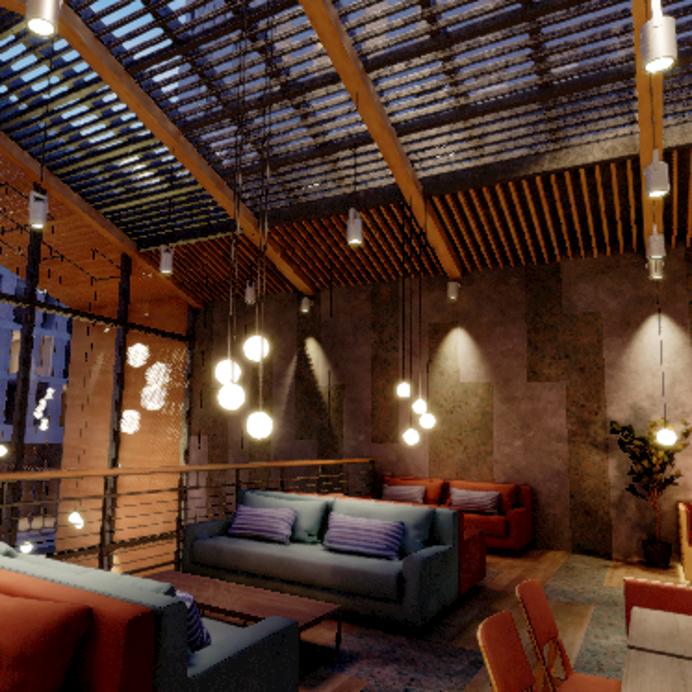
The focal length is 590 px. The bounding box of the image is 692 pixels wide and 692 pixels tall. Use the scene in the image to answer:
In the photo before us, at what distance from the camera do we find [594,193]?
27.6 ft

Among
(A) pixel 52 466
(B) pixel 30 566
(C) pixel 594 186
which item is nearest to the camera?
(B) pixel 30 566

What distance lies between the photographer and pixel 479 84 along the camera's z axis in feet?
22.5

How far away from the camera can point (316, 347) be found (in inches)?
435

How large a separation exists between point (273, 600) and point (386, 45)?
218 inches

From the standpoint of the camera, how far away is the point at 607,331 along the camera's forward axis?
9164 mm

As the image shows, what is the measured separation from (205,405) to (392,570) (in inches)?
311

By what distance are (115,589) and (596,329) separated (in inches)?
329

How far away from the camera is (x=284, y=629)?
2.82 metres

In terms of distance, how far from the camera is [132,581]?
2.46m

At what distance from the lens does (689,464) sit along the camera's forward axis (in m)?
8.55

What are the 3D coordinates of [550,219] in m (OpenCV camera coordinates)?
(2.69, -1.71, 8.67)

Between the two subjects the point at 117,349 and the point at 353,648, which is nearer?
the point at 353,648

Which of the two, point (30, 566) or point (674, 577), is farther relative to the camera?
point (674, 577)

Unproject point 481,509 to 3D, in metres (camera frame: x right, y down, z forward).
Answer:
(1.84, 2.33, 8.85)

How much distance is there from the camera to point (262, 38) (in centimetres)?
664

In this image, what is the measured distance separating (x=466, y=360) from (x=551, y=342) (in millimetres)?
1252

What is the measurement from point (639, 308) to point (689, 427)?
170 centimetres

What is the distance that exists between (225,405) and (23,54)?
18.9 feet

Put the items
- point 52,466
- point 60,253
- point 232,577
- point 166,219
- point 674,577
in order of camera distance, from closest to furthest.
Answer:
point 232,577, point 674,577, point 166,219, point 60,253, point 52,466

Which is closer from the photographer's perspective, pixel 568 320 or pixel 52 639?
pixel 52 639

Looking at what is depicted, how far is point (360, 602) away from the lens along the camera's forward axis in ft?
15.7

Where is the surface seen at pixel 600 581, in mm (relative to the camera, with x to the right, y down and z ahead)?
(2738, 2623, 7120)
